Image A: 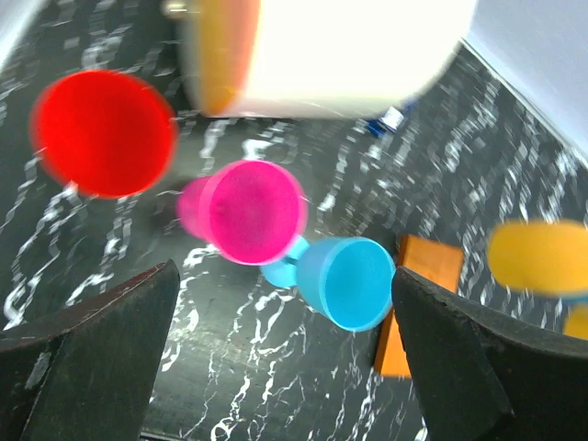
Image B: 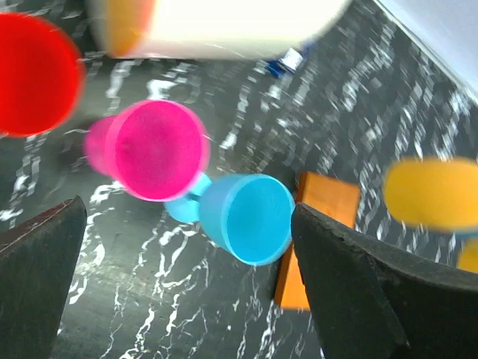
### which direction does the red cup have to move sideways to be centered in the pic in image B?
Right

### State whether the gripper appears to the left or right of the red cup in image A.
Right

